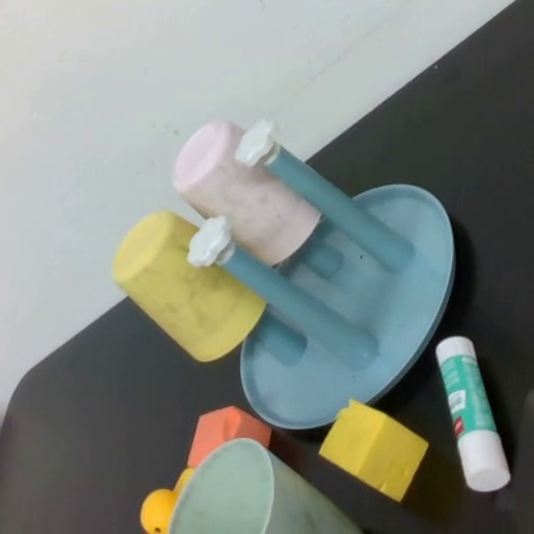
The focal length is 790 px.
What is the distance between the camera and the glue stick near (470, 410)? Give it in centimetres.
~33.8 centimetres
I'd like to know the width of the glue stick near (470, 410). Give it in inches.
~0.7 inches
